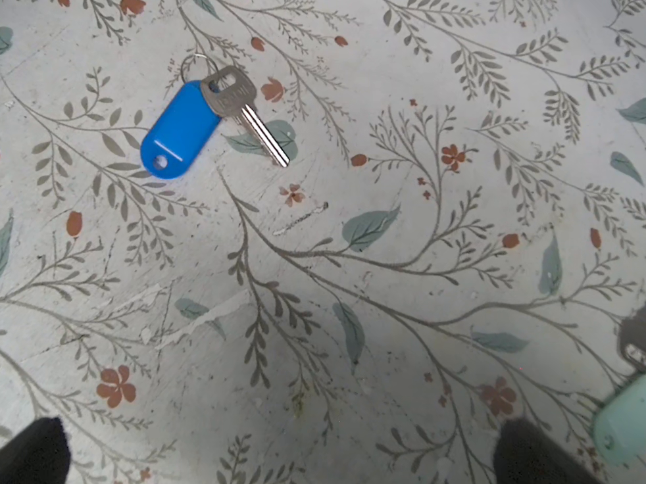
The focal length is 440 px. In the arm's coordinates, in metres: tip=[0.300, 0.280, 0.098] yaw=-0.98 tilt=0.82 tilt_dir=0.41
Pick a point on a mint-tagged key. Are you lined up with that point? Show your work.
Mint-tagged key: pixel (627, 423)
Going straight down, the gripper lands at: (236, 402)
Offset right in the image ~ 0.181 m
Offset up in the image ~ -0.013 m
Image right, in the arm's axes = (cos(yaw), sin(yaw)) = (cos(-0.98), sin(-0.98)) = (0.557, -0.830)
Image up, in the arm's axes = (-sin(yaw), cos(yaw)) = (0.830, 0.557)
Move = offset right * image right + offset up * image up = 0.181 * (0.557, -0.830) + (-0.013) * (0.830, 0.557) = (0.090, -0.157) m
New position = tip + move = (0.300, 0.280) + (0.090, -0.157) = (0.390, 0.123) m
Length of the move = sqrt(0.090**2 + (-0.157)**2) = 0.181 m
Lined up (within 0.02 m)? 0.181 >= 0.02, so no
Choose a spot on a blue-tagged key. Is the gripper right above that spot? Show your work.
Blue-tagged key: pixel (170, 133)
Going straight down, the gripper lands at: (236, 402)
Offset right in the image ~ -0.032 m
Offset up in the image ~ 0.102 m
Image right, in the arm's axes = (cos(yaw), sin(yaw)) = (cos(-0.98), sin(-0.98)) = (0.557, -0.830)
Image up, in the arm's axes = (-sin(yaw), cos(yaw)) = (0.830, 0.557)
Move = offset right * image right + offset up * image up = -0.032 * (0.557, -0.830) + 0.102 * (0.830, 0.557) = (0.067, 0.083) m
New position = tip + move = (0.300, 0.280) + (0.067, 0.083) = (0.367, 0.363) m
Length of the move = sqrt(0.067**2 + 0.083**2) = 0.107 m
Lined up (within 0.02 m)? 0.107 >= 0.02, so no
